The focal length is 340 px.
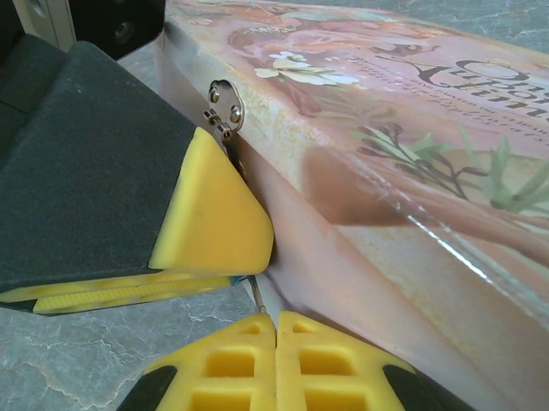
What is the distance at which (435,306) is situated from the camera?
0.179 ft

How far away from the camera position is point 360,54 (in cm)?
12.2

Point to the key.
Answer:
[257,297]

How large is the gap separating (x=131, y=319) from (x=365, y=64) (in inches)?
9.27

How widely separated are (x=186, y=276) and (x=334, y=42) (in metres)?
0.108

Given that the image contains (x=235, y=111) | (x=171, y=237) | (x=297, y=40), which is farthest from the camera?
(x=297, y=40)

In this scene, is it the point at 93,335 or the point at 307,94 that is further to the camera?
the point at 93,335

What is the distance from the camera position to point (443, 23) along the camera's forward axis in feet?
1.127

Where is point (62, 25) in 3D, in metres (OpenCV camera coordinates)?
(-0.070, -0.057, 0.107)

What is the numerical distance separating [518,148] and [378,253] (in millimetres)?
41

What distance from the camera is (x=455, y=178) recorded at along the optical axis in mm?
61

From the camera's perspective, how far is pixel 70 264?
2.44 inches

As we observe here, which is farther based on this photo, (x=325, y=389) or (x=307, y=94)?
(x=307, y=94)

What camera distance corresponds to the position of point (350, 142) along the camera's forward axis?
0.224ft

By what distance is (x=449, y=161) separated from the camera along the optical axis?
6.5 cm

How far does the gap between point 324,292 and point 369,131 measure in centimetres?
4.2

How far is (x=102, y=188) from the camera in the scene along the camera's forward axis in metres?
0.068

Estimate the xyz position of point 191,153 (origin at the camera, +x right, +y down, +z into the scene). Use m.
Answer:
(-0.020, -0.011, 0.078)
